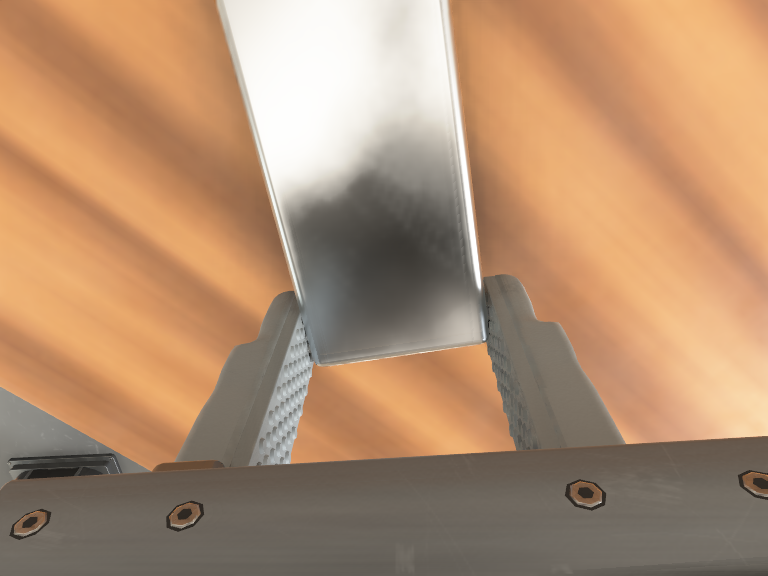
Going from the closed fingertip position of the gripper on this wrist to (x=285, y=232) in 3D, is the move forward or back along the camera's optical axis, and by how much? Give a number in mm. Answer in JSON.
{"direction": "back", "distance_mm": 27}

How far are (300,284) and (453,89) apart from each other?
0.061 m

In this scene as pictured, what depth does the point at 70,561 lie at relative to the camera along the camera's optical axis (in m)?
0.065

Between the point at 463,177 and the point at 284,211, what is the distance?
0.044 metres

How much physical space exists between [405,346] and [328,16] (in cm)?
8.3

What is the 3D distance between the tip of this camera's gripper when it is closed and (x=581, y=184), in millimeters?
72

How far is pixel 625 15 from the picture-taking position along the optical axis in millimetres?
153

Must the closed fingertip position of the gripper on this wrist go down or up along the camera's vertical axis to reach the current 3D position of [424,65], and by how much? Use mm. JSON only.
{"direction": "up", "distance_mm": 56}

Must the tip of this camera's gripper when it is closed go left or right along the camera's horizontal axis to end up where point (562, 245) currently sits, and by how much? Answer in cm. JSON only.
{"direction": "right", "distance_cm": 5.6}

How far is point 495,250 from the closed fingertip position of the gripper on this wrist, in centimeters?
4.4

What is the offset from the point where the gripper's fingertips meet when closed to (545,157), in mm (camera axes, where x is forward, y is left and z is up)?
(7, -46, 48)

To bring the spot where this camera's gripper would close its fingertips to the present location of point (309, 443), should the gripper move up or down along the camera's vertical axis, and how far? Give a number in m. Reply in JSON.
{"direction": "down", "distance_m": 0.056}

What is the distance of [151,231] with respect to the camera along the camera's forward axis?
18.4 centimetres

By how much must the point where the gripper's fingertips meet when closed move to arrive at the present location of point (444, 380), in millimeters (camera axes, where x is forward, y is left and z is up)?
(45, -19, -28)

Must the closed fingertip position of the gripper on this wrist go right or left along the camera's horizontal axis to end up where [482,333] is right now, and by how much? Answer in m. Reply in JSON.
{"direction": "right", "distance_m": 0.023}

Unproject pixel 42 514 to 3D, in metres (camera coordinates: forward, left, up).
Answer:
(0.072, 0.045, -0.030)

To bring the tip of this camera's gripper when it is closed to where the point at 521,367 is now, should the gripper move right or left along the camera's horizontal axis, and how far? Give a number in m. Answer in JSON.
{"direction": "right", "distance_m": 0.025}

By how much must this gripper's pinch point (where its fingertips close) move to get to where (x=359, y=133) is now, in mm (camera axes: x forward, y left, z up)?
(-38, 10, 43)

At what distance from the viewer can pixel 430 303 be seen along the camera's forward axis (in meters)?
0.144

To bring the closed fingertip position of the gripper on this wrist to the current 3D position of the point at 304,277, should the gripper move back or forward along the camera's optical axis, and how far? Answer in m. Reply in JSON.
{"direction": "back", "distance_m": 0.022}
